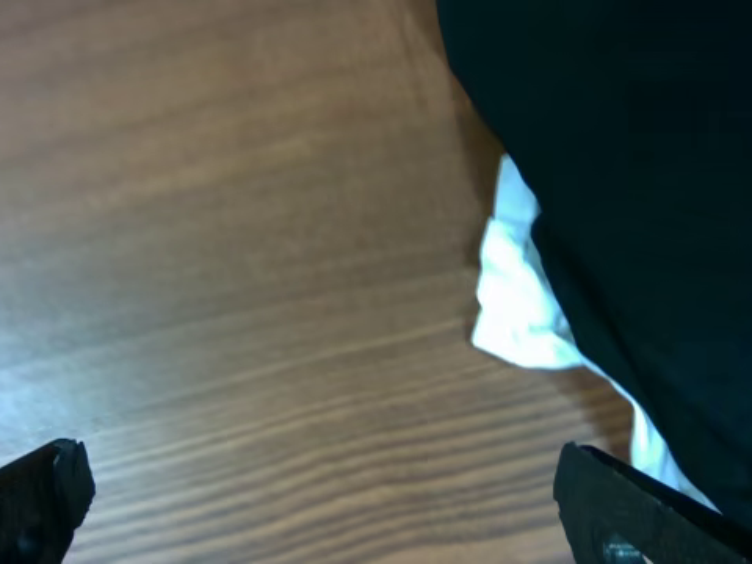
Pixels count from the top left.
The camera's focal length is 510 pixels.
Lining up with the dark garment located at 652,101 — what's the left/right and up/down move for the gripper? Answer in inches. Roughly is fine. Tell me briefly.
7 inches to the right and 2 inches up, roughly.
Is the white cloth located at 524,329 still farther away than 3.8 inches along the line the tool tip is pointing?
Yes.
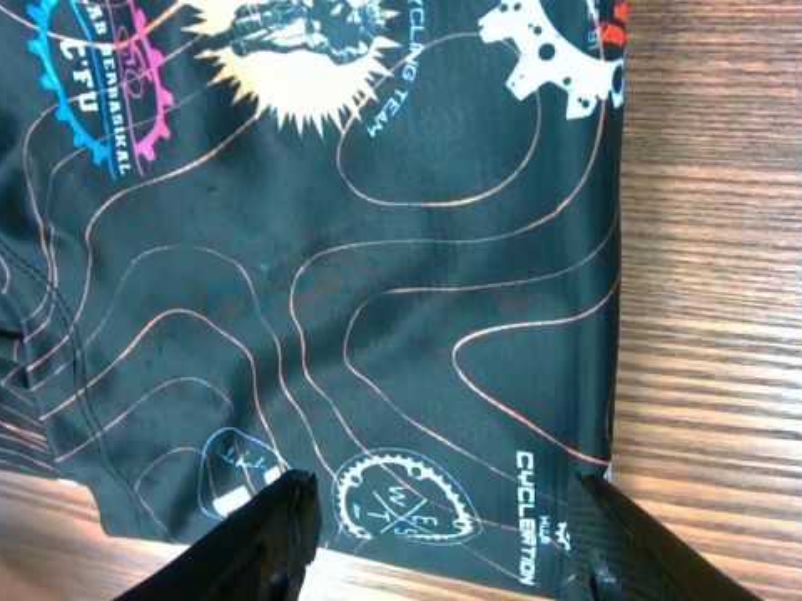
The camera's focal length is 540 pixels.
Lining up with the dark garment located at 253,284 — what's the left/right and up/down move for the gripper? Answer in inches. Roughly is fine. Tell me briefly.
2 inches to the left and 1 inch up, roughly.
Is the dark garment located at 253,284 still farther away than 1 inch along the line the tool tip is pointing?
Yes.
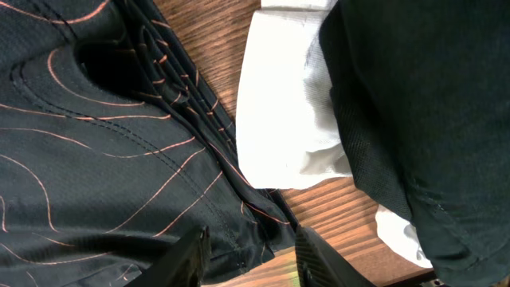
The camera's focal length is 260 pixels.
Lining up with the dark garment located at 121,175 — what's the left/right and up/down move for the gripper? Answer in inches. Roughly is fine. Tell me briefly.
2 inches to the left and 0 inches up, roughly.
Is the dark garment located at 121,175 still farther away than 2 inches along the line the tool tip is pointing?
No.
